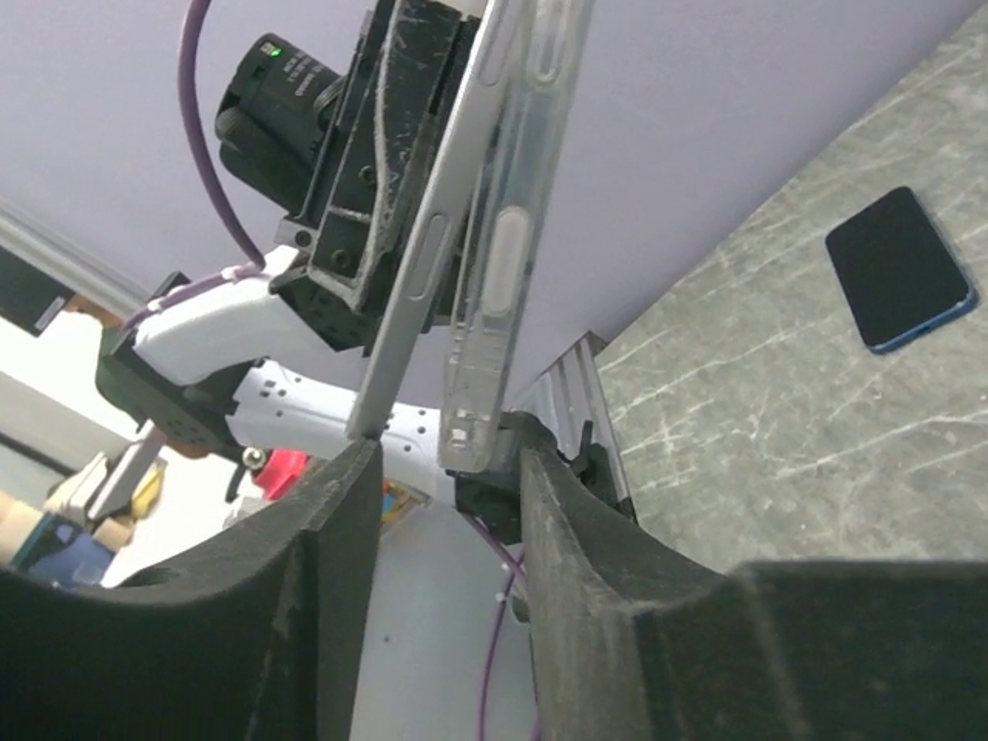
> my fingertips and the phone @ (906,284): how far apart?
Estimated at 44.1 centimeters.
